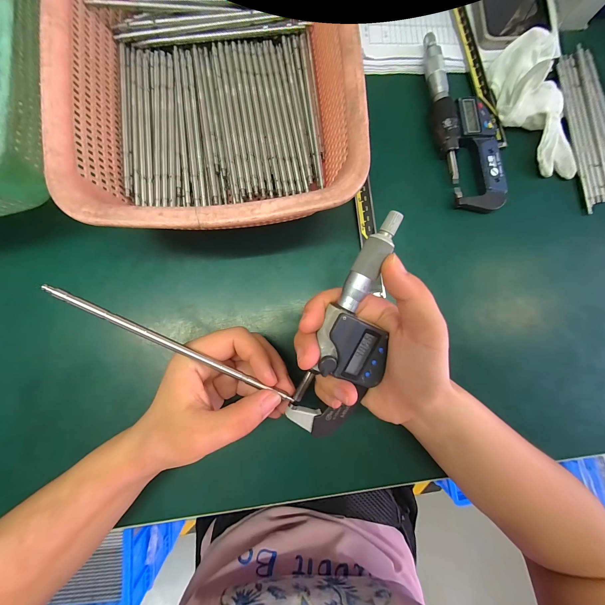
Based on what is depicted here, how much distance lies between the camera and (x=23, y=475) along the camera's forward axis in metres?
0.221

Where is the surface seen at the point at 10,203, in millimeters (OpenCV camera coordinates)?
(-236, -80, 212)

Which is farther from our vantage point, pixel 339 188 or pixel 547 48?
pixel 547 48

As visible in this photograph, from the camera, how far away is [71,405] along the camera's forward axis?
0.232 metres

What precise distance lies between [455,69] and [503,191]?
5.50 inches

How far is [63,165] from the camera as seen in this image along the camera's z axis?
17.8cm

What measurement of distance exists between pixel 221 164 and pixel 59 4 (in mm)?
146

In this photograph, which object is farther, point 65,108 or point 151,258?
point 151,258

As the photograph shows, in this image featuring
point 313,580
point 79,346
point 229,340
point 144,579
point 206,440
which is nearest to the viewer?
point 206,440

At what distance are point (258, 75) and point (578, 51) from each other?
324mm

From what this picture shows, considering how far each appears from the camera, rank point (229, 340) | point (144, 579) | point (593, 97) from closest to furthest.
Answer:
point (229, 340) < point (593, 97) < point (144, 579)

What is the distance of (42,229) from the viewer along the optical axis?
9.83 inches

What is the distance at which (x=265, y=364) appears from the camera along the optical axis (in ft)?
0.577

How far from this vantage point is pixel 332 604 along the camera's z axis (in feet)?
0.630

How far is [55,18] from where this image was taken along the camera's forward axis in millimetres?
188

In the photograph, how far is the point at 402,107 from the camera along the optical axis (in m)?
0.266

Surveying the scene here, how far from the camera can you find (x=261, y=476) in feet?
0.753

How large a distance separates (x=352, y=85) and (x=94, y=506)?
0.337m

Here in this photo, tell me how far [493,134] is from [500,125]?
0.081ft

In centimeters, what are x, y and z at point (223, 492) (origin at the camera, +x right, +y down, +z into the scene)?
(-6.8, 16.3, 22.6)

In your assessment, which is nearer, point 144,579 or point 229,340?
point 229,340

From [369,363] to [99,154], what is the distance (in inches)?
10.41

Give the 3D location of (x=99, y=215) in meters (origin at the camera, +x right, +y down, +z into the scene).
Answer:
(-0.133, -0.057, 0.172)
